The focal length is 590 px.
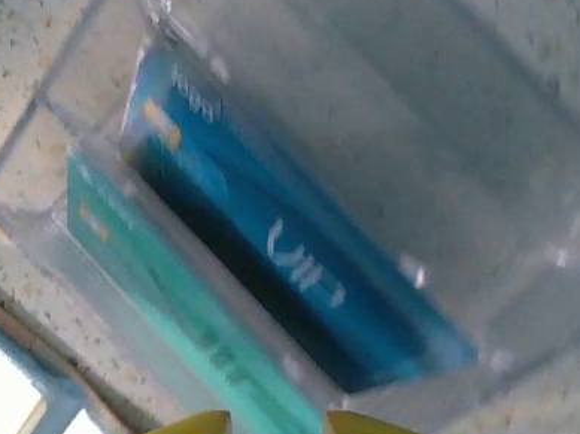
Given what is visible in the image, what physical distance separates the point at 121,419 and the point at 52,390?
24mm

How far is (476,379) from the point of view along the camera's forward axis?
15.9cm

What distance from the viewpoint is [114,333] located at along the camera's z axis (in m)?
0.182

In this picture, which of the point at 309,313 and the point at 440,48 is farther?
the point at 440,48

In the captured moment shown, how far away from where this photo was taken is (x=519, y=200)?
14.9 centimetres

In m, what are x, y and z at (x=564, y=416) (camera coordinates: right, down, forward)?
(0.072, 0.053, 0.155)

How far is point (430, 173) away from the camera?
6.03 inches

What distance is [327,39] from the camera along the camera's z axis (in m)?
0.154

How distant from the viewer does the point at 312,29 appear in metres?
0.154

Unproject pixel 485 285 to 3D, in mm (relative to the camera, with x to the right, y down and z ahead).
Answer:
(51, 18, 154)

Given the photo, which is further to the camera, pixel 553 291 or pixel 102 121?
pixel 102 121

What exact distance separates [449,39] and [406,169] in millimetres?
34

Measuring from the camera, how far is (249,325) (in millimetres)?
127

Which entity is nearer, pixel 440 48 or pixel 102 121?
pixel 440 48

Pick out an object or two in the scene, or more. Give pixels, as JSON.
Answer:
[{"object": "clear plastic box", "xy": [506, 158]}]

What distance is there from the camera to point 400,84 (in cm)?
15.2

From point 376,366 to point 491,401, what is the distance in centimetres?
5.6
